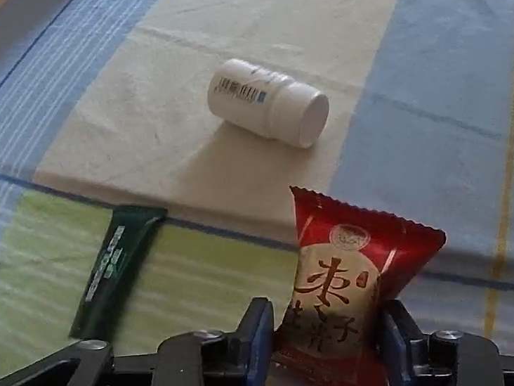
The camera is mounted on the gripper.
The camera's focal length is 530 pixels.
- After turning the image a quarter turn counterclockwise, would the red snack packet at (360, 256) sit above or below the white pill bottle at (255, 98)?
a. above b. below
- a.
- Suppose you list the objects from nearest to farthest relative to the camera. Is the red snack packet at (360, 256) listed earlier than the white pill bottle at (255, 98)?
a. no b. yes
- b.
